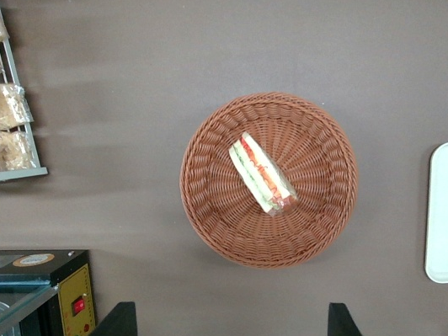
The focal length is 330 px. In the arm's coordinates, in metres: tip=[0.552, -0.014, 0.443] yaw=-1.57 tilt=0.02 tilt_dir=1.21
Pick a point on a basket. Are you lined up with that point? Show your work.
Basket: at (216, 216)
Spot straight below the gripper: (256, 193)
Gap right in the picture ≈ -0.073 m
Gap up in the picture ≈ -0.040 m
Picture right, in the arm's axes = (cos(yaw), sin(yaw)) = (cos(-1.57), sin(-1.57)) = (0.001, -1.000)
Picture up, in the arm's axes = (-sin(yaw), cos(yaw)) = (1.000, 0.001)
Move = gap right · picture right + gap up · picture up = -0.073 · (0.001, -1.000) + (-0.040) · (1.000, 0.001) = (-0.040, 0.073) m
Goal = tip + move = (0.552, -0.014) + (-0.040, 0.073) = (0.512, 0.059) m
Length of the move = √((-0.040)² + 0.073²) = 0.083 m
Lined up (within 0.02 m)? 0.083 ≥ 0.02, so no
